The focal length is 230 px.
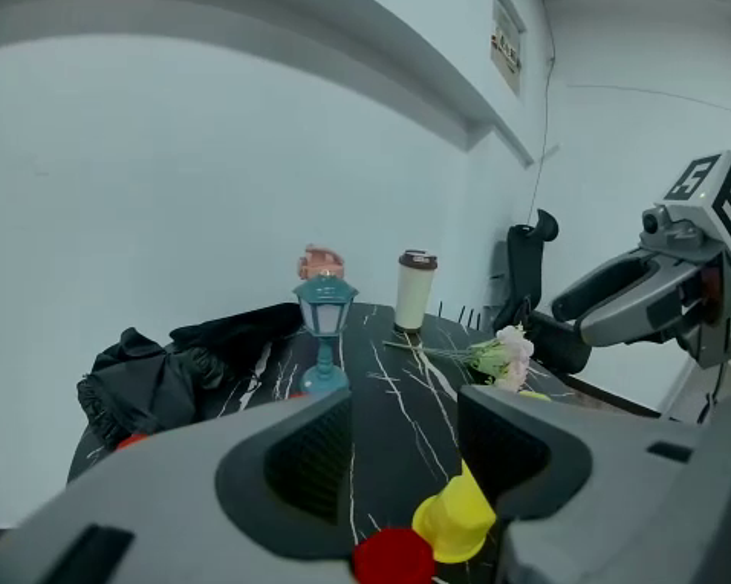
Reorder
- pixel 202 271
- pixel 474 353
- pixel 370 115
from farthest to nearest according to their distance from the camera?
1. pixel 370 115
2. pixel 202 271
3. pixel 474 353

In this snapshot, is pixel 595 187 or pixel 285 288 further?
pixel 595 187

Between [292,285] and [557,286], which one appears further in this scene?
[557,286]

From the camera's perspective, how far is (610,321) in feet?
0.323

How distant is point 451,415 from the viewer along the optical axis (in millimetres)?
311

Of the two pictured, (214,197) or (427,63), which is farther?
(427,63)

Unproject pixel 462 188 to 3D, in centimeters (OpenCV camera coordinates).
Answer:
(45.1, -49.0, 95.9)

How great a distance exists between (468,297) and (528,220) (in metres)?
0.731

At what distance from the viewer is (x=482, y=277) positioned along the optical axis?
46.81 inches

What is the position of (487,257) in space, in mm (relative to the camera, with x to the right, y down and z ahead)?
(672, -188, 1155)

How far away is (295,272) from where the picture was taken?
0.616 meters

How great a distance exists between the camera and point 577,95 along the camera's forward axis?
81.0 centimetres

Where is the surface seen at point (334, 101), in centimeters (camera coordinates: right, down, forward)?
(-9.8, -49.6, 49.7)

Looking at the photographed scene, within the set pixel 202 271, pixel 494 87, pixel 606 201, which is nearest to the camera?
pixel 202 271

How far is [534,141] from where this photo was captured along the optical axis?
1.000m

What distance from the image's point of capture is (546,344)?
966 mm

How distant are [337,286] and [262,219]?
346 mm

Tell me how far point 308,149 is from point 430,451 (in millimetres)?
657

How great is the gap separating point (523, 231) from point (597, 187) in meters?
0.614

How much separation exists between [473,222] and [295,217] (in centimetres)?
80.2

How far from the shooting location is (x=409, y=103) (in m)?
0.628

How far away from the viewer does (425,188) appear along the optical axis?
822mm

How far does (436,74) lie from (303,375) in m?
0.917
